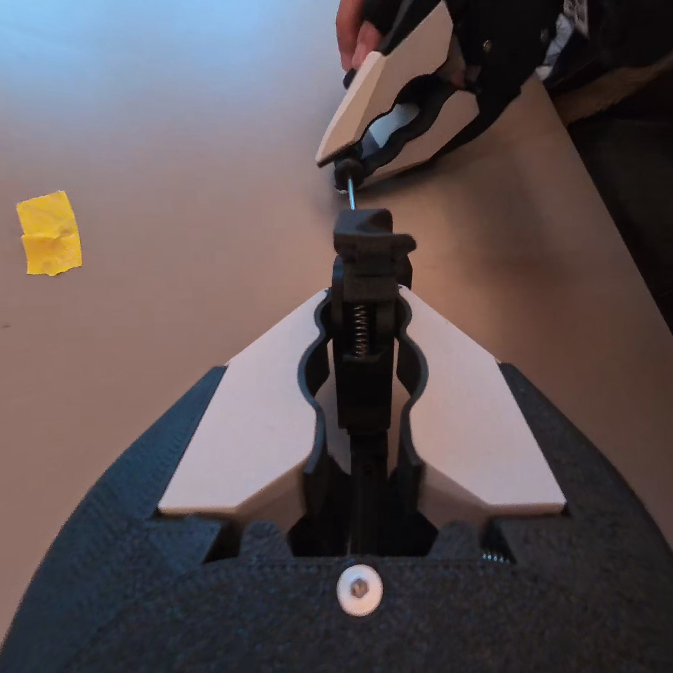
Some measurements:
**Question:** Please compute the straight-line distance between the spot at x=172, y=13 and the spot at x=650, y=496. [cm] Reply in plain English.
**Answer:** I get 46.5 centimetres.

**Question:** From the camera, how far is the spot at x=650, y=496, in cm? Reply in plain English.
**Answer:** Depth: 17.1 centimetres.

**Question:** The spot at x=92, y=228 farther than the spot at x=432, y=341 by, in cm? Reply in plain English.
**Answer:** The spot at x=92, y=228 is farther by 12.3 centimetres.

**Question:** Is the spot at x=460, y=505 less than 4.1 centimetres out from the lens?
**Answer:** No.

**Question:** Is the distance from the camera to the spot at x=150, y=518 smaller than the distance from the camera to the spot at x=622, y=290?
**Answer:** Yes.

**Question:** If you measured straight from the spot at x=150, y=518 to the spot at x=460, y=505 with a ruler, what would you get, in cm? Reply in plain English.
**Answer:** ~5.1 centimetres

